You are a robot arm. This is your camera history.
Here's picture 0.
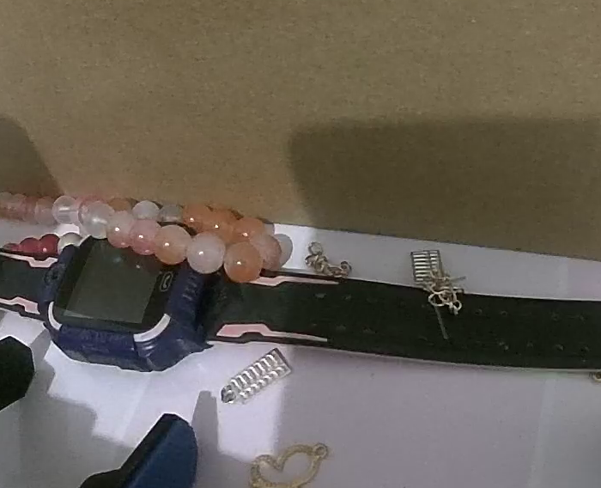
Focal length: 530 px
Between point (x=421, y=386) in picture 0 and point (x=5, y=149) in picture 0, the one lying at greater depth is point (x=5, y=149) in picture 0.
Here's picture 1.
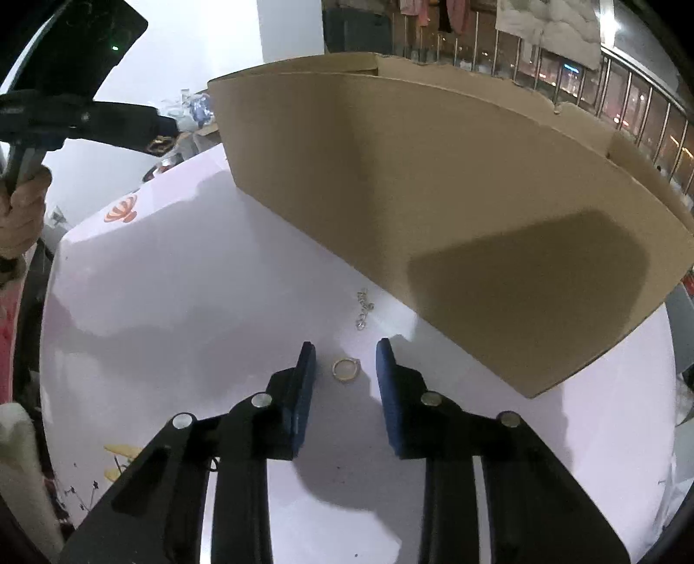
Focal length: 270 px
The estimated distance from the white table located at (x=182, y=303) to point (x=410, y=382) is 5.9 inches.
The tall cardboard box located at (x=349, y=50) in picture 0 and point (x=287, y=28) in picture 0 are 0.5 inches apart.
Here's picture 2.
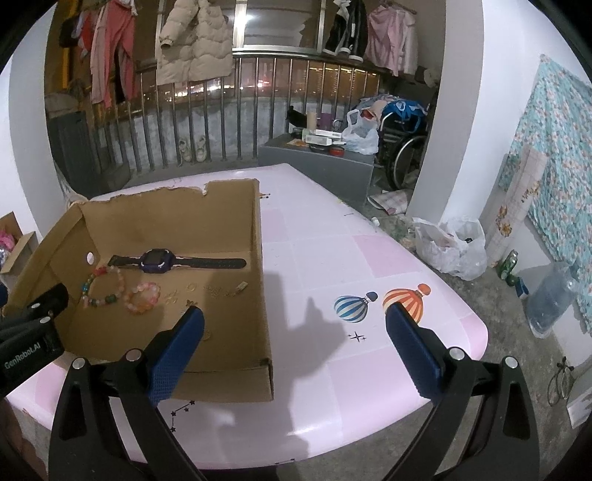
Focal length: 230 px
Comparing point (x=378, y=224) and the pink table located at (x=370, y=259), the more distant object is point (x=378, y=224).
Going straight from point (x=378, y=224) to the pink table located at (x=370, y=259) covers 40.0 inches.
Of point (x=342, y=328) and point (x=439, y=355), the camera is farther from point (x=342, y=328).
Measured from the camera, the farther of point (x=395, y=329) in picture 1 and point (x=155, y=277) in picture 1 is point (x=155, y=277) in picture 1.
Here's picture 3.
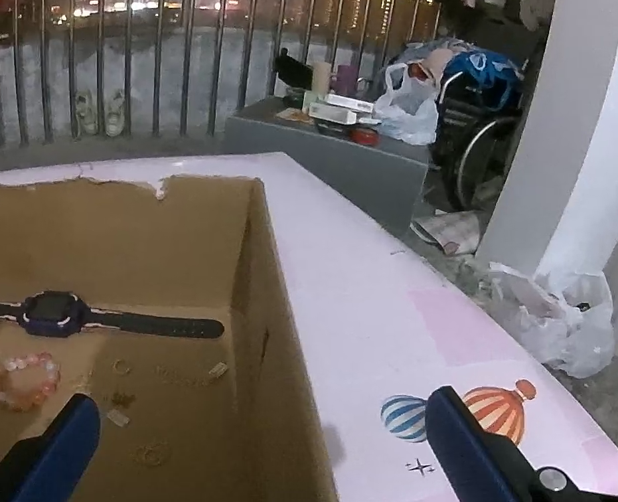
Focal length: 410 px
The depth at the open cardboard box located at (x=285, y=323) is 6.3 inches.
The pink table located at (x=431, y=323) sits 13.6 inches from the camera.
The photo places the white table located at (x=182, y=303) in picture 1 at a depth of 6.2 inches.
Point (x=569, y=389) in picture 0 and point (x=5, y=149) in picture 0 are 6.9 inches apart.
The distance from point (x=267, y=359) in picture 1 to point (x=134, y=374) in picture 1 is 3.7 inches.
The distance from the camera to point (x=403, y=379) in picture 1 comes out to 3.6 inches.
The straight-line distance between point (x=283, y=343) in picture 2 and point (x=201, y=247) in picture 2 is 7.0 inches.
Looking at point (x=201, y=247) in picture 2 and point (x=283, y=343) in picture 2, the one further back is point (x=201, y=247) in picture 2.
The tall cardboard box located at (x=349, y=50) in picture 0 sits 3.8 inches from the camera.
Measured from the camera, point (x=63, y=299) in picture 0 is 4.9 inches away.
